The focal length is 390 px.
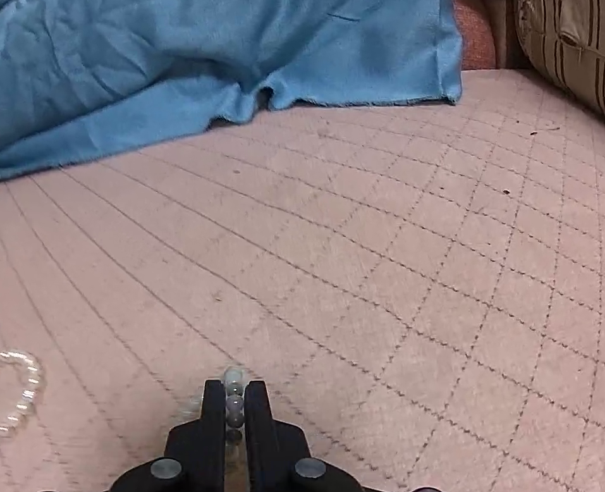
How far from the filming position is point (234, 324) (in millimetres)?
199

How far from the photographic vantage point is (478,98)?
0.389 metres

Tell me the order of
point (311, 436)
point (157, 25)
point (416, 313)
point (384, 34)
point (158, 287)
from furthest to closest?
point (384, 34) > point (157, 25) > point (158, 287) > point (416, 313) > point (311, 436)

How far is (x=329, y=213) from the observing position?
0.259m

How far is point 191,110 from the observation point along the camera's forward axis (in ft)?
1.379

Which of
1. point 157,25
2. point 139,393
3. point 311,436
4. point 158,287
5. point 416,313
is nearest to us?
point 311,436

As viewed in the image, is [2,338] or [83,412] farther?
[2,338]

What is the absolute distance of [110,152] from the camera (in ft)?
1.290

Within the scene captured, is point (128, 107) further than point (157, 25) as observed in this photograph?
Yes

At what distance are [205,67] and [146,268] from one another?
293mm

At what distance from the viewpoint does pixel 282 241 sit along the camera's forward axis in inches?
9.61

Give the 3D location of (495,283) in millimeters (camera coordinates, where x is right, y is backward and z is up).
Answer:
(109, -198, -18)

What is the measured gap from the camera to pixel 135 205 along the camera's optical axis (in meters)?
0.300

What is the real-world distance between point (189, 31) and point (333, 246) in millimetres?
316

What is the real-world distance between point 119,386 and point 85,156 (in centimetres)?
33.0

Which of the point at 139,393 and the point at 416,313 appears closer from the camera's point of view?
the point at 139,393

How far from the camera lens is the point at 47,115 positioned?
16.13 inches

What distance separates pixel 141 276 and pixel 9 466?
0.146m

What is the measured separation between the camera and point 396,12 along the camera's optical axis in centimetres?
39.2

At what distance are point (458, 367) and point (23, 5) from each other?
75.7 cm

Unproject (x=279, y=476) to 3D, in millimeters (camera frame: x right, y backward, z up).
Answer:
(-3, -73, -49)

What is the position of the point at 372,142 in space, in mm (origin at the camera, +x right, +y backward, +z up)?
(62, -324, 89)

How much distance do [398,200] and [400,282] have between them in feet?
0.246
